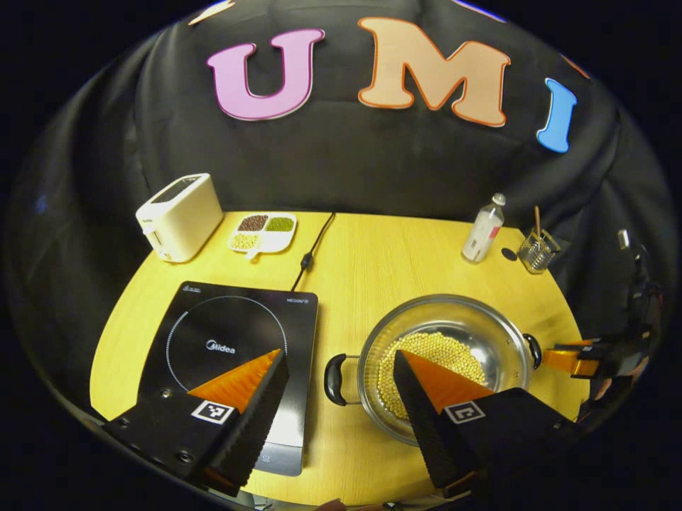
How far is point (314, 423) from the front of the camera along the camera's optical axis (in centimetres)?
22.1

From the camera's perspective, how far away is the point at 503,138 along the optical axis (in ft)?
1.183

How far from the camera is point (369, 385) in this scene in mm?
226

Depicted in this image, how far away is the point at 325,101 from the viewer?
1.200ft

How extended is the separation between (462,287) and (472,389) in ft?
1.226

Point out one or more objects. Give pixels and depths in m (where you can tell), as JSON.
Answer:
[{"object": "black cable", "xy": [307, 257]}, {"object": "black induction cooktop", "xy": [226, 333], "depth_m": 0.277}, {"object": "wooden table", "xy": [383, 255], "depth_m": 0.483}, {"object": "steel pot", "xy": [496, 354], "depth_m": 0.260}, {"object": "white toaster", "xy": [180, 217], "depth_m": 0.396}]

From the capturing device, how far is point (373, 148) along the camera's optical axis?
0.452 metres

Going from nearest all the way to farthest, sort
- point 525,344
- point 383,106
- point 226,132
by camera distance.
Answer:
point 525,344
point 383,106
point 226,132

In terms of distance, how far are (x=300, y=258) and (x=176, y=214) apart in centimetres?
29.9

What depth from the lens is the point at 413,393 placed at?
0.100 m

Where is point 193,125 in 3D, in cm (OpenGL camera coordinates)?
(-38.0, 38.5, -40.2)

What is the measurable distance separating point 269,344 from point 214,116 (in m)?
0.574

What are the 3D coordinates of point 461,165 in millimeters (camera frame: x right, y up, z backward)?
(287, 245, -449)

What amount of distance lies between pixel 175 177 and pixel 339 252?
0.564 meters

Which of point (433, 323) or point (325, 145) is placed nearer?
point (433, 323)

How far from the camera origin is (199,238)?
0.481 meters

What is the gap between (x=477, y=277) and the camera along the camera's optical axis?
1.416 ft

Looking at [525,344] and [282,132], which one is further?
[282,132]
